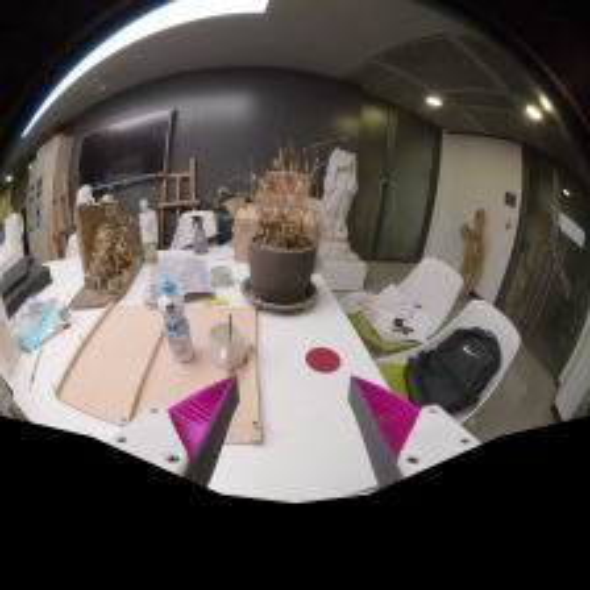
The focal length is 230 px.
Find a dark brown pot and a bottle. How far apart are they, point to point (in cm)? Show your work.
Dark brown pot: at (275, 275), depth: about 69.5 cm
Bottle: at (169, 304), depth: about 42.0 cm
Gap in the image plane: about 20.9 cm
Depth gap = 69.5 - 42.0 = 27.5 cm
Straight-line distance = sqrt(gap in the image plane^2 + depth gap^2) = sqrt(20.9^2 + 27.5^2) = 34.5 cm
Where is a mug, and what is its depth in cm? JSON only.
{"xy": [225, 354], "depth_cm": 47.8}
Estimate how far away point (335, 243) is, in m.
2.493
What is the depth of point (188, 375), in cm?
46.9
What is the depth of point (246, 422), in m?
0.388
